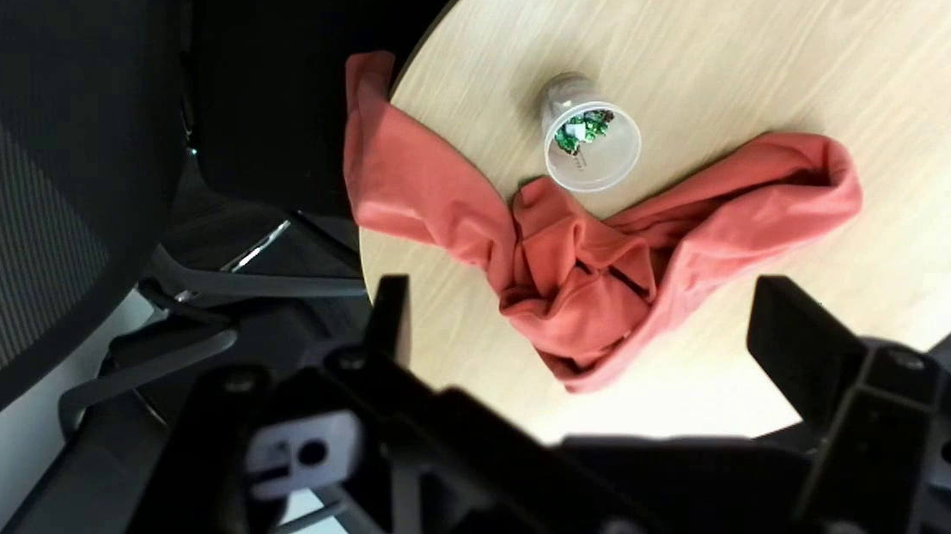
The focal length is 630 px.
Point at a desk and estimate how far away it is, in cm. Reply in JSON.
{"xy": [747, 45], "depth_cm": 67.7}
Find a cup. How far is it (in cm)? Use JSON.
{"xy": [606, 160], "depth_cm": 66.3}
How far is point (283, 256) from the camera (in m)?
1.501
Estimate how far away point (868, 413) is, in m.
0.093
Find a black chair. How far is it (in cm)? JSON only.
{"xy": [78, 140], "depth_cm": 65.9}
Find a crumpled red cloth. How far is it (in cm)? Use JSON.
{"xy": [558, 298], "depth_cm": 71.4}
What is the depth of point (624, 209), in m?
0.798
